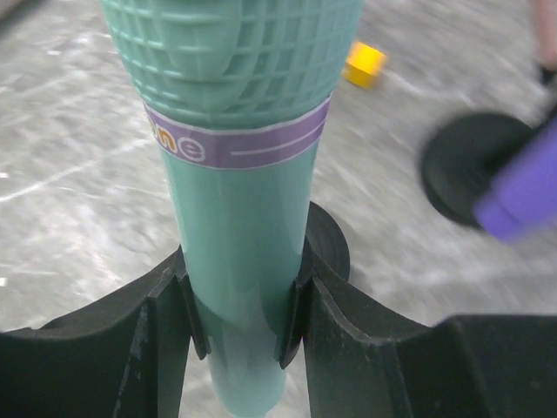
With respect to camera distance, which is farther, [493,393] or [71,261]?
[71,261]

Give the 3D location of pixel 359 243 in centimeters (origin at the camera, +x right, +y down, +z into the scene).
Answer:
(7.1, 3.0, 33.6)

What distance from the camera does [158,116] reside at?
70mm

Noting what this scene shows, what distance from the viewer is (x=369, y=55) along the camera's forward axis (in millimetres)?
348

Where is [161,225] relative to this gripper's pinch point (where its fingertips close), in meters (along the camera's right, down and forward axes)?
(-0.096, -0.003, 0.197)

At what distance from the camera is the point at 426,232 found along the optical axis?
0.336 metres

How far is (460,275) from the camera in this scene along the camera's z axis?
327 mm

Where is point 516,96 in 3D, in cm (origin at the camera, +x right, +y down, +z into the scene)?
(22.3, -10.6, 36.2)

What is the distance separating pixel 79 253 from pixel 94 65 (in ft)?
0.653

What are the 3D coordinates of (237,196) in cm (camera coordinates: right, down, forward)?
(-0.9, -0.3, 7.9)

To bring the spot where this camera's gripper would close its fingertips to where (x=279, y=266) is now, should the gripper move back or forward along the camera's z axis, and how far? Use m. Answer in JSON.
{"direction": "back", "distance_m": 0.047}

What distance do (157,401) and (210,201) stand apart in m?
0.053

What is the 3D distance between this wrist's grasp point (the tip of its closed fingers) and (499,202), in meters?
0.145

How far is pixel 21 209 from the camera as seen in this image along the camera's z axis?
35.5 centimetres

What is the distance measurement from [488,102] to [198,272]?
35.9 cm

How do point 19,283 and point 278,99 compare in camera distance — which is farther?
point 19,283

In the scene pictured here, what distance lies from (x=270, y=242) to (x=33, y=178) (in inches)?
14.32

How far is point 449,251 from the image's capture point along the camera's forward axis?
33.2cm

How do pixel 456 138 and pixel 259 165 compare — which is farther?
pixel 456 138

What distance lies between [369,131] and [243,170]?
30.7 cm

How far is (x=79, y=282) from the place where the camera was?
13.26 inches

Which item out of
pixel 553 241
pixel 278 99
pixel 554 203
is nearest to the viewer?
pixel 278 99

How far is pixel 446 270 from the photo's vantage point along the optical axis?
0.328 metres

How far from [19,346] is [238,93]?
0.152ft

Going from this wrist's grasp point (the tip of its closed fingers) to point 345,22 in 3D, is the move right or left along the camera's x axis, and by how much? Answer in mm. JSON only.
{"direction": "right", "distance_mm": 24}

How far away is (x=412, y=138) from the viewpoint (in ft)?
1.169

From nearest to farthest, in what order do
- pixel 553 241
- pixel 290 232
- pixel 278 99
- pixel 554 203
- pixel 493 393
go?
pixel 493 393 → pixel 278 99 → pixel 290 232 → pixel 554 203 → pixel 553 241
